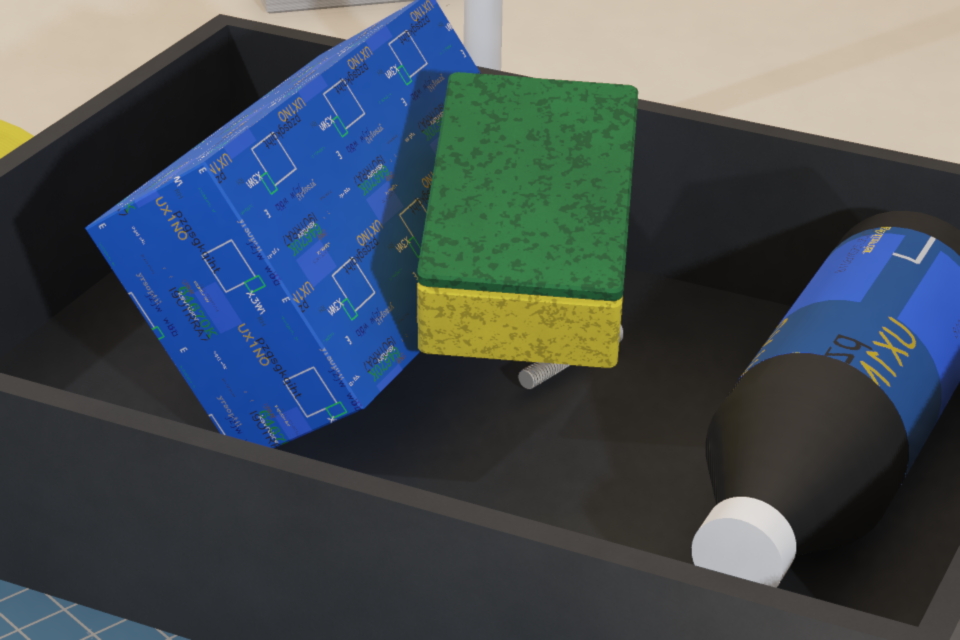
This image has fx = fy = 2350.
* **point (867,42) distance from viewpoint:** 1.190 m
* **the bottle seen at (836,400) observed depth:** 0.761 m
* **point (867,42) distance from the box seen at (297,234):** 0.477 m
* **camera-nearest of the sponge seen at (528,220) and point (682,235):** the sponge seen at (528,220)
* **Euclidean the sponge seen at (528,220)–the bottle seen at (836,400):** 0.125 m
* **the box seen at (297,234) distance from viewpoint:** 0.805 m
